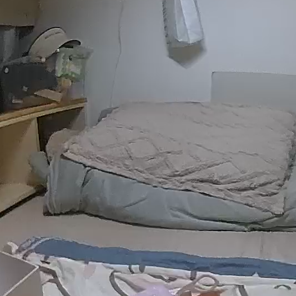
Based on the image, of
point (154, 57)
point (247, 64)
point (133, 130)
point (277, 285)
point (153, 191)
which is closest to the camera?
point (277, 285)

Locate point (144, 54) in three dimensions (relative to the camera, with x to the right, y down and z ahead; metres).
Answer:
(-0.032, -0.381, 1.376)

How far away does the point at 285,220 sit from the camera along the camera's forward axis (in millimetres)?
824

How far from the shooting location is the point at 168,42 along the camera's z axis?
1.33m

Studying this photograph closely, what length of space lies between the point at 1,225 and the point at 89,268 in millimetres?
450

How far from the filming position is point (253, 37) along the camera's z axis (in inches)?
47.39

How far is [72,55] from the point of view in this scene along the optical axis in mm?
1329

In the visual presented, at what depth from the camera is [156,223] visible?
0.92 m

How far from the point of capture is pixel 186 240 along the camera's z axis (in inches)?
32.40

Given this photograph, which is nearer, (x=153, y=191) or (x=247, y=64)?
(x=153, y=191)

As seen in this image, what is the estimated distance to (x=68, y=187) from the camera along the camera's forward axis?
1.01 m

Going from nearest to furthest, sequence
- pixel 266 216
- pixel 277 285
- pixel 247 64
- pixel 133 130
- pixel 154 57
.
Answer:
pixel 277 285, pixel 266 216, pixel 133 130, pixel 247 64, pixel 154 57

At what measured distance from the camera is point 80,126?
1.54m

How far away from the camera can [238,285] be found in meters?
0.55

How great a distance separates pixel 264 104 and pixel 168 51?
430mm

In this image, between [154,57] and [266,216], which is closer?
[266,216]

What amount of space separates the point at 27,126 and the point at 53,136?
0.361 feet

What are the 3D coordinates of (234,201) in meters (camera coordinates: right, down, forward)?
(0.226, 0.139, 0.875)

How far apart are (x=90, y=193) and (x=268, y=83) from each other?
729 mm

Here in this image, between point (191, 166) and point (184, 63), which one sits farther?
point (184, 63)

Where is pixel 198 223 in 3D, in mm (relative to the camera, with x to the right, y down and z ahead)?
(135, 198, 887)

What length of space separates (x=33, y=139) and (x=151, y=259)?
751 mm

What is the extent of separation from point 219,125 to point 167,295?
2.276ft
